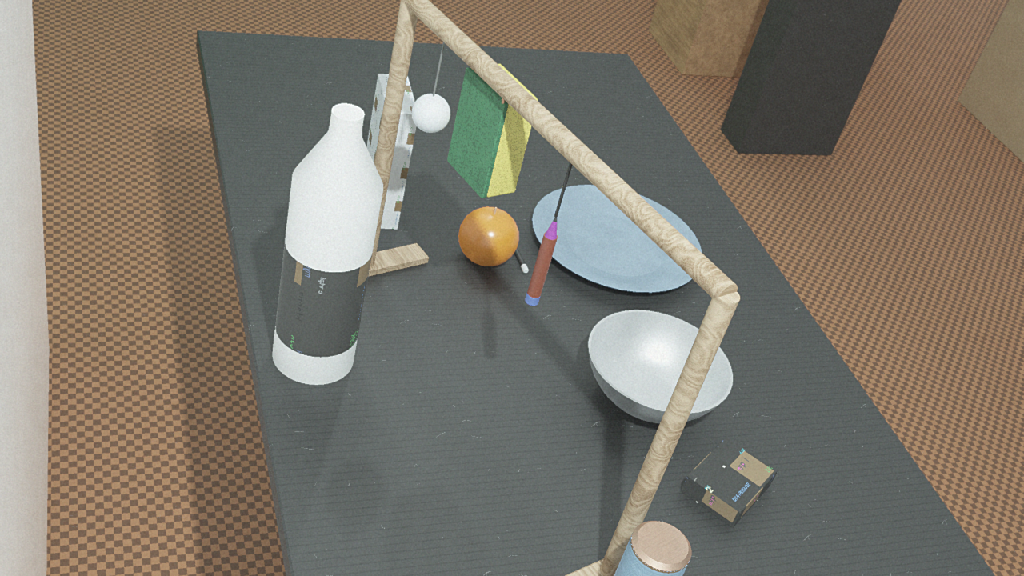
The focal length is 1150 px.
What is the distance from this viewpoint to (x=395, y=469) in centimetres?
115.3

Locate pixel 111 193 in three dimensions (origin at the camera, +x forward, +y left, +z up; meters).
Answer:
(2.465, 0.861, 0.204)

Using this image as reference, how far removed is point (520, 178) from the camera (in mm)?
1621

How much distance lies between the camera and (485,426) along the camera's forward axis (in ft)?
4.023

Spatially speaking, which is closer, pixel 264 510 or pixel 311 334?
pixel 311 334

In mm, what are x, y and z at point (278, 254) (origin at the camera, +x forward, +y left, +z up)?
(1376, 281, 40)

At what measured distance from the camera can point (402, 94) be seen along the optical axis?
4.047 ft

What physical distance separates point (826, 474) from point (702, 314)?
0.905 ft

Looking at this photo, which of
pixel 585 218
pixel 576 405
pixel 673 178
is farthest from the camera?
pixel 673 178

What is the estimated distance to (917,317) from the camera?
9.030ft

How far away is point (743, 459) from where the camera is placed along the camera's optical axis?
4.051 feet

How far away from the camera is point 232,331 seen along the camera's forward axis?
221.4cm

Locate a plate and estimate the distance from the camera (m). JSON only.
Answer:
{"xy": [609, 242], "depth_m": 1.538}

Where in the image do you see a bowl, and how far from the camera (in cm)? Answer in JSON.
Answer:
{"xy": [651, 363], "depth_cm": 135.4}

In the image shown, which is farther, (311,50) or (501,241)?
(311,50)

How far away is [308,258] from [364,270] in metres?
0.062

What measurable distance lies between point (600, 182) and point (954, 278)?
2222 millimetres

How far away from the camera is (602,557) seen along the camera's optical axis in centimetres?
112.2

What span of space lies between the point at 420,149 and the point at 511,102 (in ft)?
1.937
